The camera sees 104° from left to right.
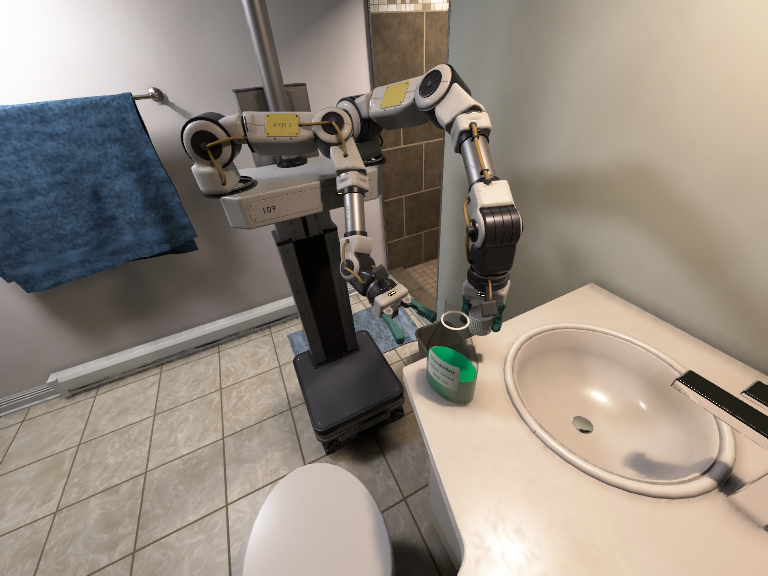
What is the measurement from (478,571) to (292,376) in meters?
1.459

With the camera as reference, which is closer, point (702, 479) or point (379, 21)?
point (702, 479)

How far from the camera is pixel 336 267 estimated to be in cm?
118.8

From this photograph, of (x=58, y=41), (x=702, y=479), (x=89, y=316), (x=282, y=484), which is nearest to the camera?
(x=702, y=479)

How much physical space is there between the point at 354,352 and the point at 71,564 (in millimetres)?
1260

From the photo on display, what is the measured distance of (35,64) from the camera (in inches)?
42.61

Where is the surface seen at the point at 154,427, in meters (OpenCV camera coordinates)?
(-1.141, 0.693, 1.505)

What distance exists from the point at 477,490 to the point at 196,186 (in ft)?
5.515

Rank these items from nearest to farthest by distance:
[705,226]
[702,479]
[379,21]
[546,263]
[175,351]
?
[702,479]
[705,226]
[546,263]
[379,21]
[175,351]

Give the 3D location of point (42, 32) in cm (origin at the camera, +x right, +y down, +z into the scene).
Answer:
(-118.8, -88.9, 105.4)

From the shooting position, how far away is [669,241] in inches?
25.59

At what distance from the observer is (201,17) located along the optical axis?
1.200 metres

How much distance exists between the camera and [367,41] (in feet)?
4.870

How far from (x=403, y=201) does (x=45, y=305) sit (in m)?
1.971

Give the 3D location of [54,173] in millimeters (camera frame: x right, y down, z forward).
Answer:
(-1265, -439, 1163)

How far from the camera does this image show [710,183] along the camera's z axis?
565 millimetres

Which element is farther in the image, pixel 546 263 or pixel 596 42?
pixel 546 263

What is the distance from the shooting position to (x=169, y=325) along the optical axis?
1.783 metres

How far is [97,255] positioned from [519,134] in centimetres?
176.7

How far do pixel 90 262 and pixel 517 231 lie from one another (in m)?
1.761

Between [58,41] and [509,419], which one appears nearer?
[509,419]

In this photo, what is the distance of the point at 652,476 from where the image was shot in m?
0.532

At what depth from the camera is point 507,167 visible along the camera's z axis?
3.206 feet
